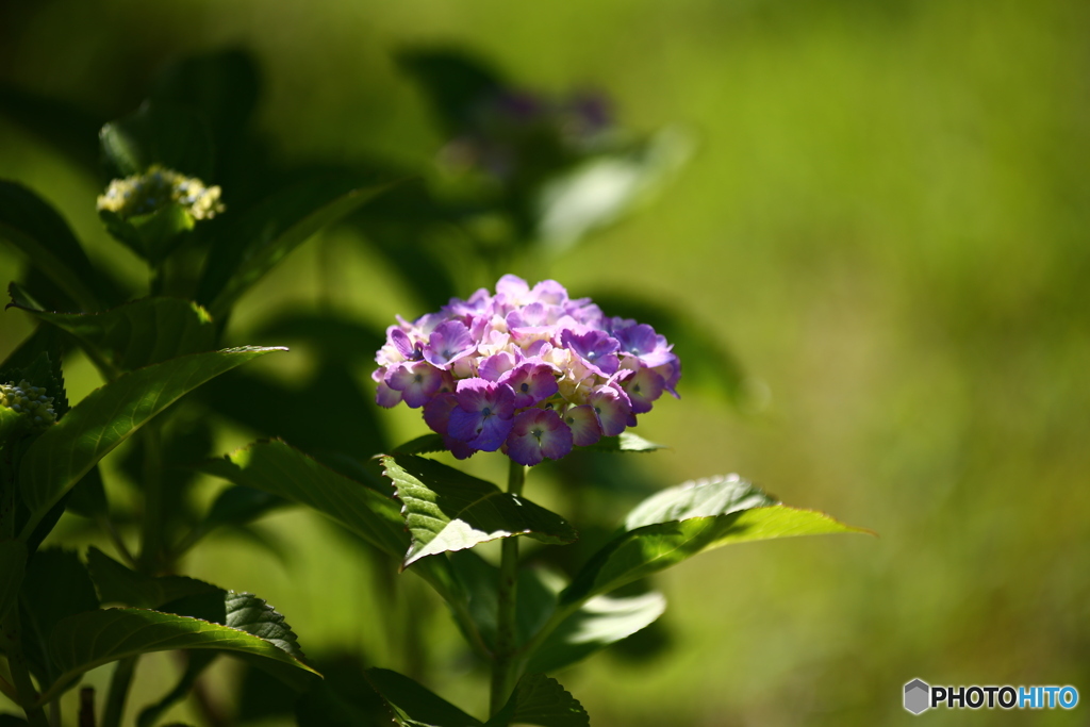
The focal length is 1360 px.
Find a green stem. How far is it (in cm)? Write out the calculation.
Pixel: (506, 608)
Opposite edges: (495, 713), (516, 462)
Apparent size = sqrt((516 - 495)^2 + (713 - 462)^2) = 252 px
Actual size ≈ 10.9 cm
Distance from the camera = focal length * actual size / apparent size = 1360 * 10.9 / 252 = 58.8 cm
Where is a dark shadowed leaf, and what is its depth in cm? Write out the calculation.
Pixel: (161, 635)
Opposite edges: (49, 640), (315, 673)
Apparent size = sqrt((315 - 49)^2 + (673 - 640)^2) = 268 px
Actual size ≈ 10.7 cm
Distance from the camera = focal length * actual size / apparent size = 1360 * 10.7 / 268 = 54.3 cm
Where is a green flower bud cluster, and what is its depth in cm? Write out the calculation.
Pixel: (161, 194)
Opposite edges: (99, 195), (218, 195)
Apparent size = 218 - 99 = 119 px
Actual size ≈ 5.3 cm
Distance from the camera = focal length * actual size / apparent size = 1360 * 5.3 / 119 = 60.6 cm
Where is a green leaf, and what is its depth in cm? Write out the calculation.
Pixel: (693, 532)
Opposite edges: (560, 595), (863, 530)
Apparent size = sqrt((863 - 560)^2 + (595 - 530)^2) = 310 px
Actual size ≈ 13.0 cm
Distance from the camera = focal length * actual size / apparent size = 1360 * 13.0 / 310 = 57.0 cm
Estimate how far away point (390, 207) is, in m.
0.836
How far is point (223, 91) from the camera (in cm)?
75.1
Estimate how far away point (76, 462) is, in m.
0.541
